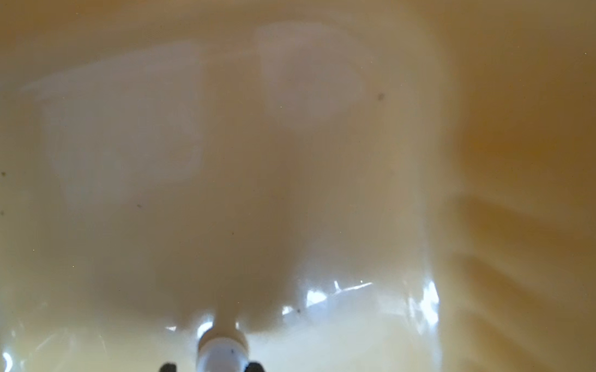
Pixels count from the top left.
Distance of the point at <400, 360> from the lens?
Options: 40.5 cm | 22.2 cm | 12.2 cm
12.2 cm
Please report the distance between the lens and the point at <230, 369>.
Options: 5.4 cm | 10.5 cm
10.5 cm
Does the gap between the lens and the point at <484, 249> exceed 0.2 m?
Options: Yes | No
No
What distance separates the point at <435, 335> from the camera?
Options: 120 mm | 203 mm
120 mm
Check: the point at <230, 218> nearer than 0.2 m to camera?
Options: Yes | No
Yes
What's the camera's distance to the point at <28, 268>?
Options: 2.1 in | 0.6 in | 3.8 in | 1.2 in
3.8 in
